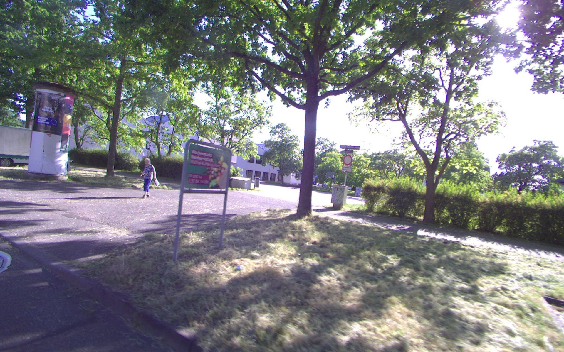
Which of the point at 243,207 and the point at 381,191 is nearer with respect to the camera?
the point at 243,207

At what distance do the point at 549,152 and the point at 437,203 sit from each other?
4150cm

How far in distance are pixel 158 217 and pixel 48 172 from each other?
850 cm

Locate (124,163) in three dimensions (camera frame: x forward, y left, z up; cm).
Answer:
(2957, 1618, 205)

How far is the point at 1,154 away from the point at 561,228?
27.2 m

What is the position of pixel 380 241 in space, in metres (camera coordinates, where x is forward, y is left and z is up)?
(7.20, -2.42, -1.37)

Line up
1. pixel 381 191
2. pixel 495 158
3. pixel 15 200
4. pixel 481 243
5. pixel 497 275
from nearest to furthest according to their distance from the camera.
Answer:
pixel 497 275 → pixel 15 200 → pixel 481 243 → pixel 381 191 → pixel 495 158

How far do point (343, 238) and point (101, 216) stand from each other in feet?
20.5

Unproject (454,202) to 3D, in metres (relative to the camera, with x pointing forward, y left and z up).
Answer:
(13.90, -8.21, -0.86)

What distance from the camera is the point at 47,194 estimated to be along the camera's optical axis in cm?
1006

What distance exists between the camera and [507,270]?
231 inches

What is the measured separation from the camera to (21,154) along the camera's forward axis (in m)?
16.5

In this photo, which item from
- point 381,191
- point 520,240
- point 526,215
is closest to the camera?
point 520,240

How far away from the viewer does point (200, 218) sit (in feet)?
28.0

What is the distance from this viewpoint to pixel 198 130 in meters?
22.8

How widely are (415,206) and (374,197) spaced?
80.1 inches

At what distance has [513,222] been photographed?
41.2 feet

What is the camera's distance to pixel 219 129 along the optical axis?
1956 centimetres

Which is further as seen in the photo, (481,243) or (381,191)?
(381,191)

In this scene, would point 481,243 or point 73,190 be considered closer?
point 481,243

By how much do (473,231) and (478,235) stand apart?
31.6 inches

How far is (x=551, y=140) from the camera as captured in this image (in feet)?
134

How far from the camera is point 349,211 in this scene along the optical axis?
49.6 ft
